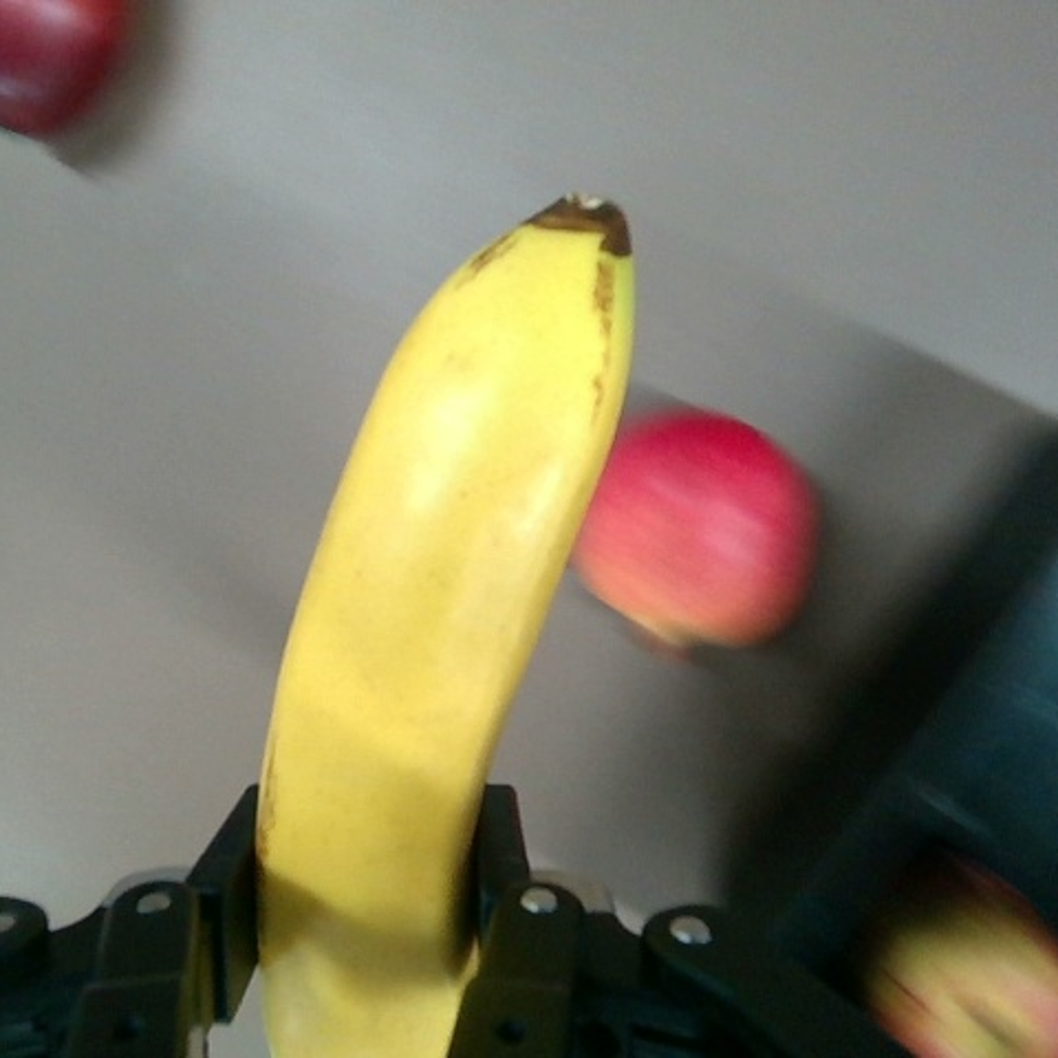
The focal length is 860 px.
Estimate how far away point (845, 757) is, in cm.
31.1
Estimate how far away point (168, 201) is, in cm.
35.8
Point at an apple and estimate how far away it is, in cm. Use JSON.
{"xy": [966, 970], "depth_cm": 27.7}
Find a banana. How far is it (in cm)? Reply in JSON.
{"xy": [481, 441], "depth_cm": 10.5}
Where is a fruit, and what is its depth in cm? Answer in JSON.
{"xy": [40, 60], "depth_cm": 31.3}
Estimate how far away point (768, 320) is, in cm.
31.3
